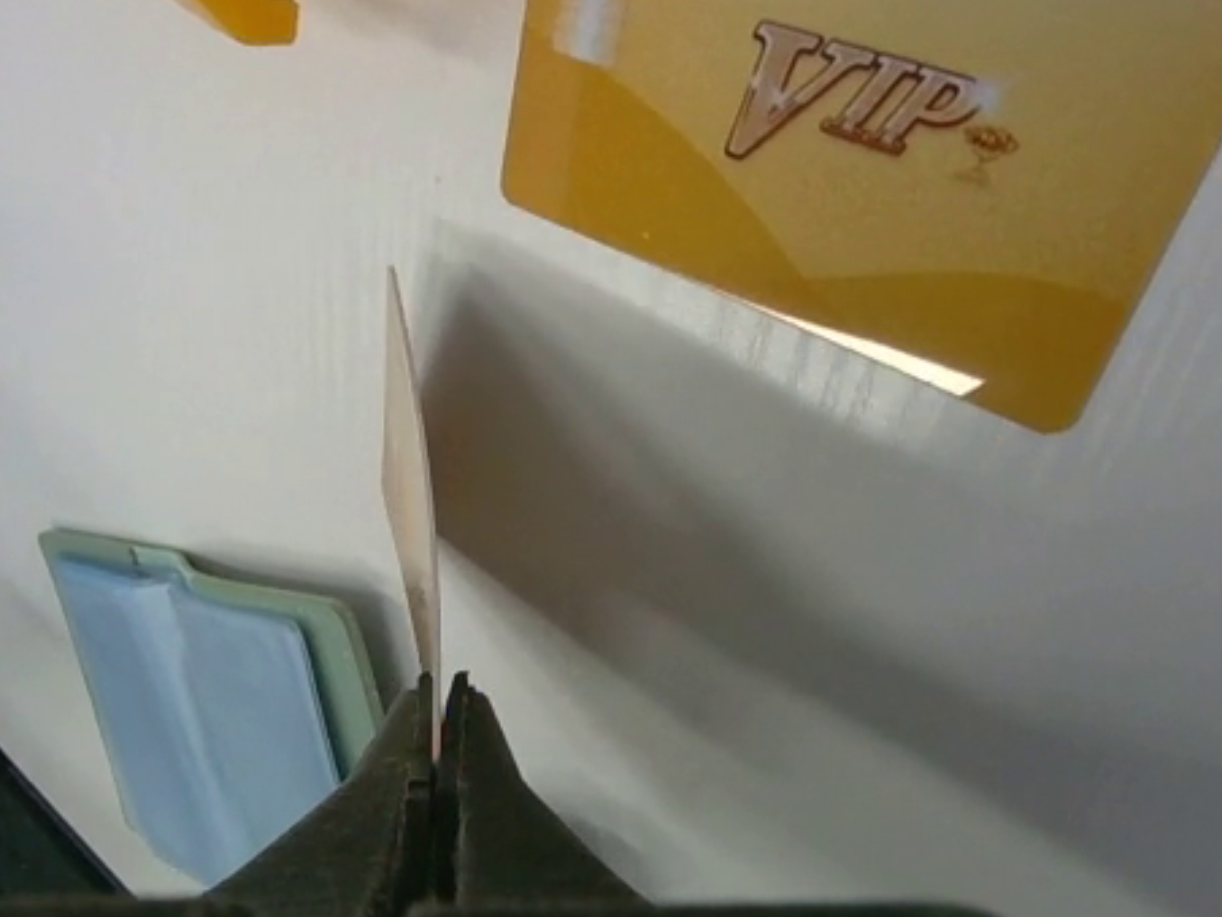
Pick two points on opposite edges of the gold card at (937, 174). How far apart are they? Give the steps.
Physical size ~ 8.8 cm
Endpoints: (504, 174), (1201, 174)
Size in pixels = 1201 - 504 = 697 px
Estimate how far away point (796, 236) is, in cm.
12.9
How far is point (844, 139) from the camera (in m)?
0.12
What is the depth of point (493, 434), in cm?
17.8
